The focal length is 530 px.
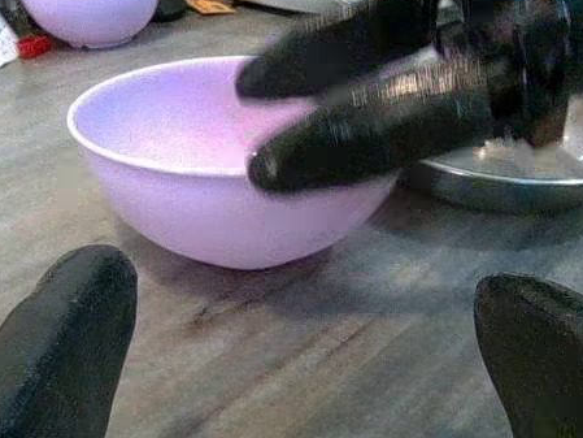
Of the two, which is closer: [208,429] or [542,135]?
[542,135]

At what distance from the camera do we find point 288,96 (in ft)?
0.650

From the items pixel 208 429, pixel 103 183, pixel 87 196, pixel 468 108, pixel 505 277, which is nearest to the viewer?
pixel 505 277

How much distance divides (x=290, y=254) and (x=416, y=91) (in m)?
0.084

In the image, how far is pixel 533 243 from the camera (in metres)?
0.248

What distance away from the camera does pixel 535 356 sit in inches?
3.21

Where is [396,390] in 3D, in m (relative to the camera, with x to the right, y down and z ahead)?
(0.035, 0.057, 0.174)

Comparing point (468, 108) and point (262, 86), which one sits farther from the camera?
point (262, 86)

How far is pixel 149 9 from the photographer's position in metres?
0.518

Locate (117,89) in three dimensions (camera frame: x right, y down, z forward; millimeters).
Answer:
(-78, -58, 236)

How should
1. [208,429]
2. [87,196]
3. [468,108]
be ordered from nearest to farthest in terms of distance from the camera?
[468,108], [208,429], [87,196]

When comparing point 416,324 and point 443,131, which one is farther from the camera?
point 416,324

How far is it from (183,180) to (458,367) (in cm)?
11.3

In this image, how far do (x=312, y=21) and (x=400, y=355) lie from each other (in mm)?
122

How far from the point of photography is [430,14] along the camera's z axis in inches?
7.11

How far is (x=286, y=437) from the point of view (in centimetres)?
15.7

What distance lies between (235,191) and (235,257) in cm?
3.8

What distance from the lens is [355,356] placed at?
18.5 centimetres

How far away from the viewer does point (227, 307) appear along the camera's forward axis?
205mm

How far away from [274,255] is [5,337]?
12.9 cm

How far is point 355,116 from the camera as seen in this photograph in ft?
0.422

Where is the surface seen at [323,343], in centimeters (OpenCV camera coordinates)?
(1.2, 4.6, 19.0)

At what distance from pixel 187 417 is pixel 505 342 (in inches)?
4.22
